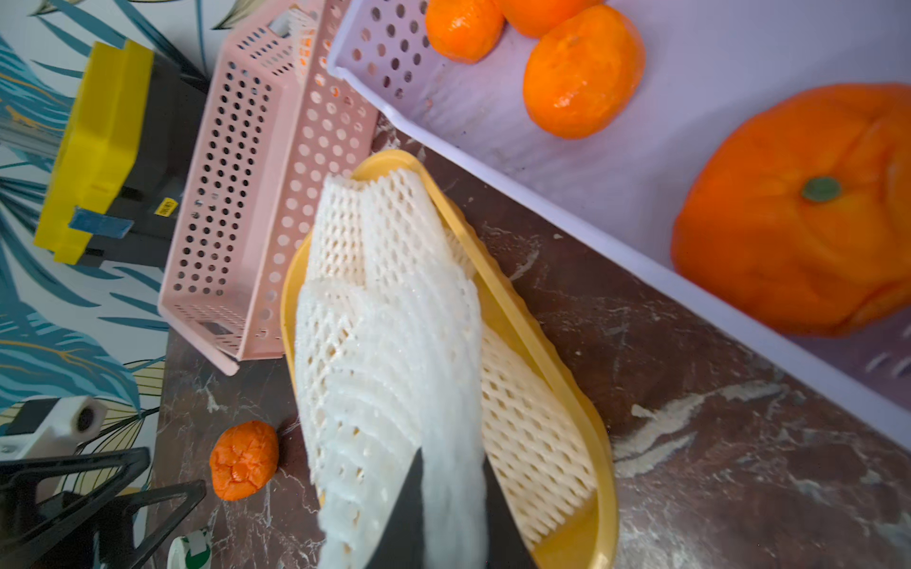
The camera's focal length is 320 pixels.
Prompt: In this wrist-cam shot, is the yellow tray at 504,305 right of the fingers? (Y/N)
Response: Y

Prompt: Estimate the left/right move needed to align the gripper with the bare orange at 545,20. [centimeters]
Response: 5.8 cm to the right

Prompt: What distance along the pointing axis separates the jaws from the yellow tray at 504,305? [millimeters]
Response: 61 mm

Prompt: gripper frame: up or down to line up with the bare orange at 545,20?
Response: up

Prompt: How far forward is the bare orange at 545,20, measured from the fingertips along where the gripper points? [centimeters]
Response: 17.7 cm

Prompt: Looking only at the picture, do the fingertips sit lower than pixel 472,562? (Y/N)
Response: N

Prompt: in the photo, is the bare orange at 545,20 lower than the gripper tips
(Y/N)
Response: N

